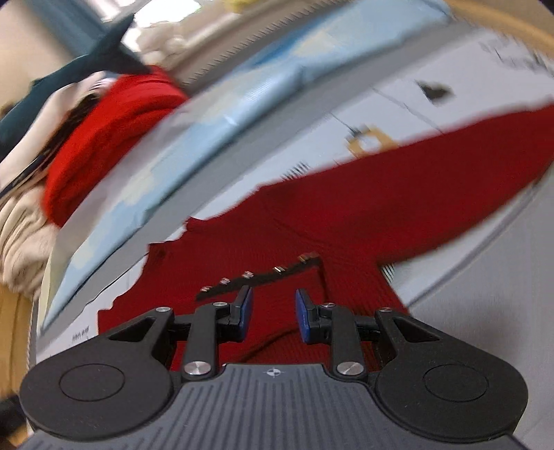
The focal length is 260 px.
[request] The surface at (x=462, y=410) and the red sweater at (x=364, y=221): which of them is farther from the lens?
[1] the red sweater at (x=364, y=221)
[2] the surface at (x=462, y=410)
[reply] [1] the red sweater at (x=364, y=221)
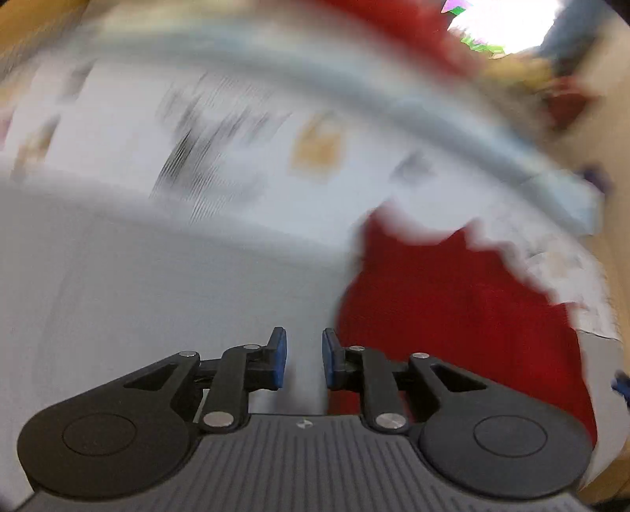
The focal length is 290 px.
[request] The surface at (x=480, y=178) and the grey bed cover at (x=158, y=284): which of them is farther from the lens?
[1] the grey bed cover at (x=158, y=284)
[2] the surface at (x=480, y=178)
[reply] [2] the surface at (x=480, y=178)
